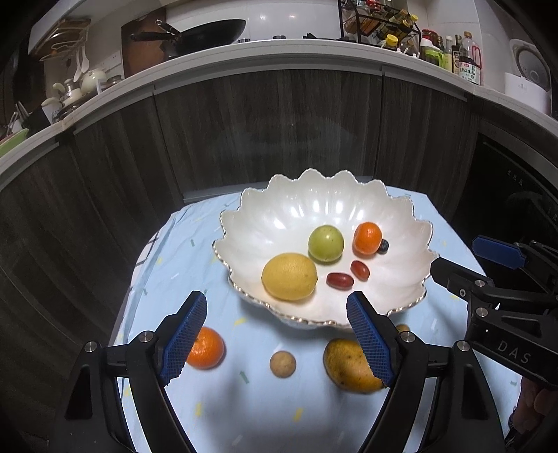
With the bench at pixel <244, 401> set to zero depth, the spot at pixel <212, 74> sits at 22.0 centimetres.
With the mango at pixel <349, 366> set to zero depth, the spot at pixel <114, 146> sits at 29.7 centimetres.
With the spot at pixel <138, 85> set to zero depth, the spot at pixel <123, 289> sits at 36.6 centimetres.
